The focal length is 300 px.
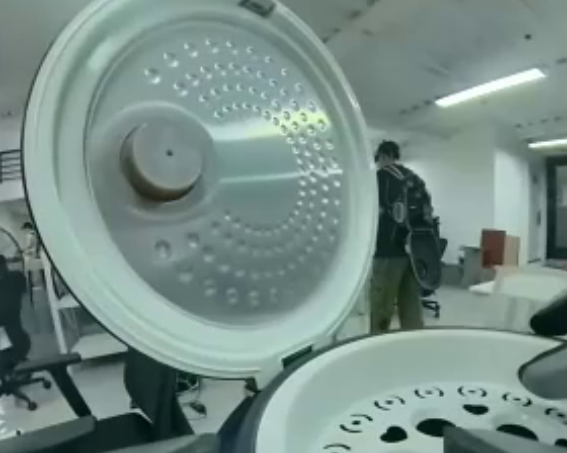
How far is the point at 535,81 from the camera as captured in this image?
2.969 m

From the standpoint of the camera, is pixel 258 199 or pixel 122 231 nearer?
pixel 122 231

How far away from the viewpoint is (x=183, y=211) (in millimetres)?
173

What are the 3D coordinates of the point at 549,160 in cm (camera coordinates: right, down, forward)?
(525.7, -161.3, 486.2)

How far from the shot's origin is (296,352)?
194mm

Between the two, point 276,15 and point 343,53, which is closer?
point 276,15

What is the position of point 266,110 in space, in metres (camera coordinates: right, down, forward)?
(-0.014, -0.085, 0.226)

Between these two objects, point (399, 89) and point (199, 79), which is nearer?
point (199, 79)

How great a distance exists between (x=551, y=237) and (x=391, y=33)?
5.189 meters

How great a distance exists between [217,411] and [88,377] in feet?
4.561

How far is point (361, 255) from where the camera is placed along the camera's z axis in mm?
272

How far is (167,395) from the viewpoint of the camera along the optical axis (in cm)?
73.0

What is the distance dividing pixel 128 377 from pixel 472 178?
210.34 inches

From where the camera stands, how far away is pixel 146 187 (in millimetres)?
155

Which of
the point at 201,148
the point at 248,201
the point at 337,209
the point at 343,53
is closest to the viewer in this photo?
the point at 201,148

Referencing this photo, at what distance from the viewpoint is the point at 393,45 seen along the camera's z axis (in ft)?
9.175

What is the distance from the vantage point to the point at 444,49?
2734 millimetres

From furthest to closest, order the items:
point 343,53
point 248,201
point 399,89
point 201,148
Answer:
1. point 399,89
2. point 343,53
3. point 248,201
4. point 201,148

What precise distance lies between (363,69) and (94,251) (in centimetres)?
381.6

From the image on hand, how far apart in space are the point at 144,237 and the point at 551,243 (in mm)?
7050

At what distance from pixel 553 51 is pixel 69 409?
207.50 inches

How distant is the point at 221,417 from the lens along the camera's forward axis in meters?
1.658

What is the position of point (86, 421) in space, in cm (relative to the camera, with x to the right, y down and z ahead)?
(-45.7, 40.2, 54.5)
